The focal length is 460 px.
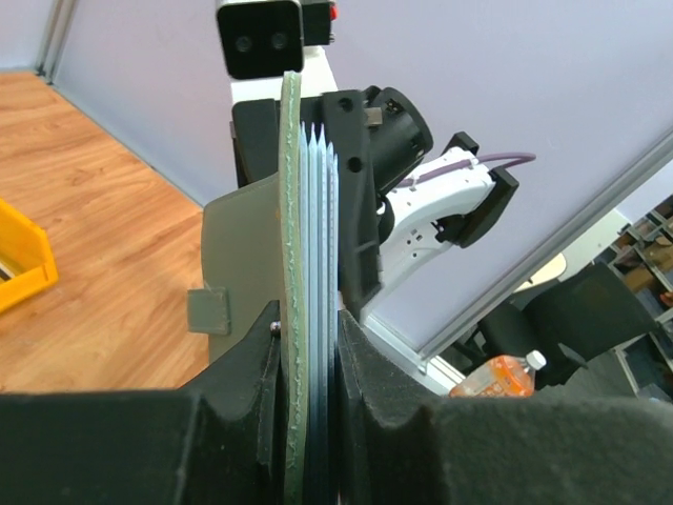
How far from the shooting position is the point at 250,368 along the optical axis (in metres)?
0.091

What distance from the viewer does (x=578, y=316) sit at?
2.468 m

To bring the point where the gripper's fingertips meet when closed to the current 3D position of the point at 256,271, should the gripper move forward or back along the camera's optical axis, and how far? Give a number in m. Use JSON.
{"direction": "forward", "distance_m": 0.035}

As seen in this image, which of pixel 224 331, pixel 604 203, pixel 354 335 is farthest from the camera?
pixel 604 203

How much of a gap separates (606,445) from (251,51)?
23.7cm

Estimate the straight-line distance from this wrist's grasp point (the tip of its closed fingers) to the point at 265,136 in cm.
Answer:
10.4

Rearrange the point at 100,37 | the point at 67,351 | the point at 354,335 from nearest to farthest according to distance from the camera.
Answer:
the point at 354,335, the point at 67,351, the point at 100,37

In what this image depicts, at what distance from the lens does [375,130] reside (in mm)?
299

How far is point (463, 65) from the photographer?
0.767 meters

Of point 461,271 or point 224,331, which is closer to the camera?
point 224,331

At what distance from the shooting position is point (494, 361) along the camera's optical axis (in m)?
0.883

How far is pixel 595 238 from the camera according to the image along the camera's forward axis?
315.8cm

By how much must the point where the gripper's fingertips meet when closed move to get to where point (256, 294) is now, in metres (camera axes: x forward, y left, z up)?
(0.034, 0.026, 0.003)

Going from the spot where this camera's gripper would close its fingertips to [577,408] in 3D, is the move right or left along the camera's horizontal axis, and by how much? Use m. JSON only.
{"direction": "right", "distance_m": 0.025}

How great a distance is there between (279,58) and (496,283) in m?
0.767

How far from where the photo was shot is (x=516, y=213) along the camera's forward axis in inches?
33.17

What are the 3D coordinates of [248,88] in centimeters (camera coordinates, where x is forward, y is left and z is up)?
(24.0, 4.7, 8.7)

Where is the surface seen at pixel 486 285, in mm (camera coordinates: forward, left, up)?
(912, -296, -66)

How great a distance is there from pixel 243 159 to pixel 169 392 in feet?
0.616

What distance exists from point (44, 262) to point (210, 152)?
46.9 cm

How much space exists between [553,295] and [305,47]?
8.884 ft

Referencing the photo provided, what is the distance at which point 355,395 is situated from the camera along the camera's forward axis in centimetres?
7.7

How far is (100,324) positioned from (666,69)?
0.899 m

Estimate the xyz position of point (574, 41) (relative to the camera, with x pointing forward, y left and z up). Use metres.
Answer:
(0.716, -0.368, 0.327)

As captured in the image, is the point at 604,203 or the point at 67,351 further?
the point at 604,203

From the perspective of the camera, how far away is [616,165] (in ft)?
2.530

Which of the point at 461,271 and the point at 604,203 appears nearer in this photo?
the point at 604,203
